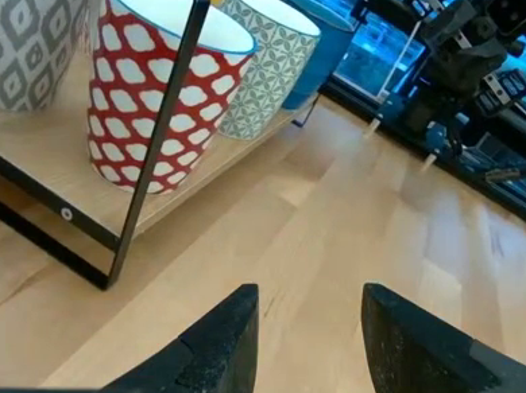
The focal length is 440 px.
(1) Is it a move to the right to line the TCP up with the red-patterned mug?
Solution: No
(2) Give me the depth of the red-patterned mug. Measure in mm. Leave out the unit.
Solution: 211
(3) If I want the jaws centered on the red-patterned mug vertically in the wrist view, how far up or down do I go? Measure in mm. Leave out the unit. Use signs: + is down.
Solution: -82
